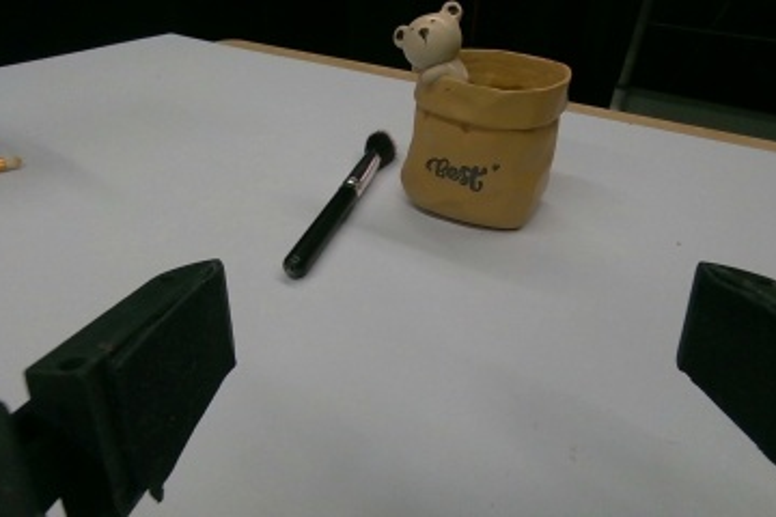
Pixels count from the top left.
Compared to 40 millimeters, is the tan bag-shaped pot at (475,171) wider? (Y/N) Y
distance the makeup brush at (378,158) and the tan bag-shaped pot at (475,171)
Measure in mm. 91
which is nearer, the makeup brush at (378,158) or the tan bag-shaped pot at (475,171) tan bag-shaped pot
